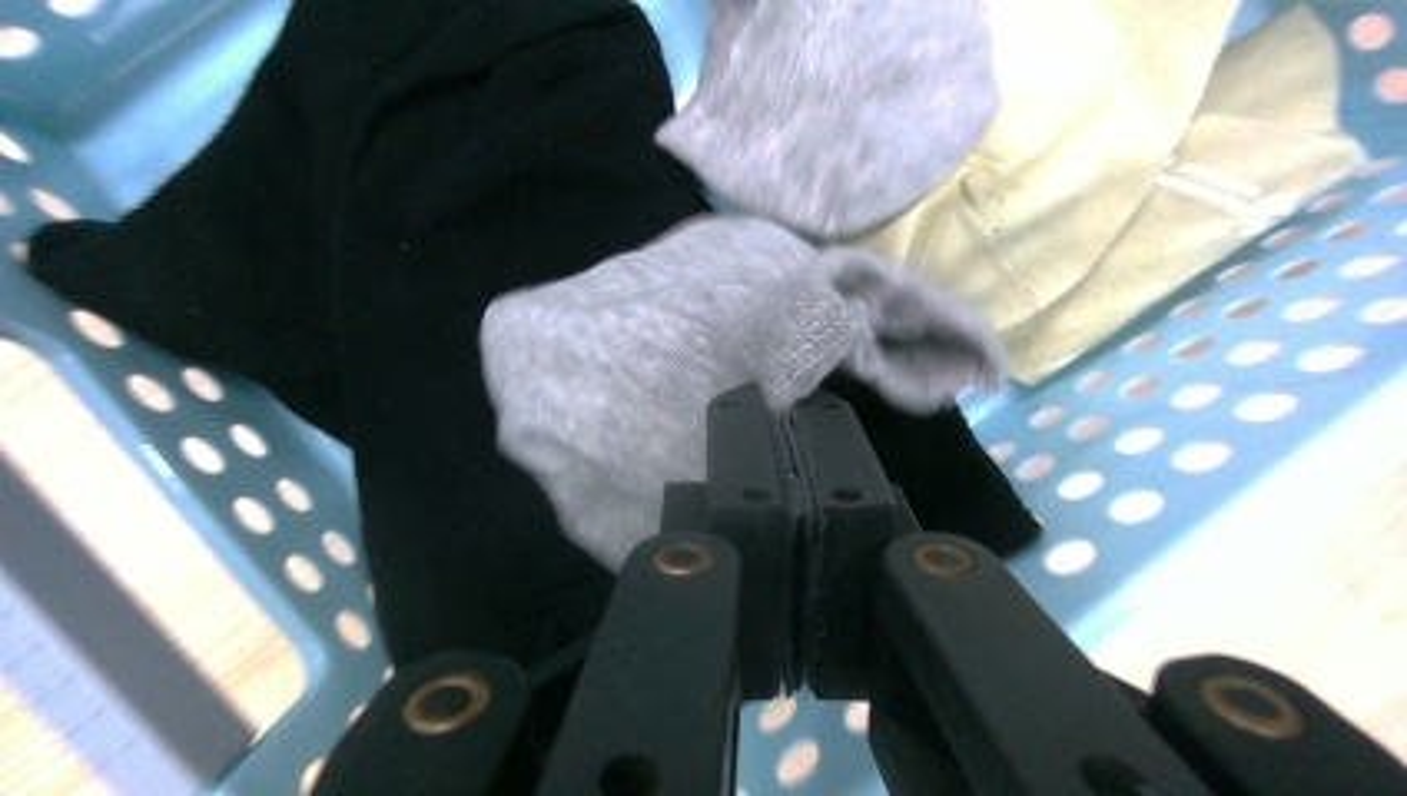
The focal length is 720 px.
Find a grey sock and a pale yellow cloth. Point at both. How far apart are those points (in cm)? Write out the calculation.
Grey sock: pixel (834, 121), depth ~ 16.1 cm
Pale yellow cloth: pixel (1146, 157), depth ~ 17.0 cm
Gap in the image plane ~ 7.6 cm
Depth gap = 17.0 - 16.1 = 0.9 cm
Total distance = sqrt(gap in the image plane**2 + depth gap**2) = sqrt(7.6**2 + 0.9**2) = 7.7 cm
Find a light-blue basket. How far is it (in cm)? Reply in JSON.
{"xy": [1146, 449], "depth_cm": 13.9}
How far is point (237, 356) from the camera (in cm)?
15.1
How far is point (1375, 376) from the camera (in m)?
0.120
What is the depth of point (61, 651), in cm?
9.7
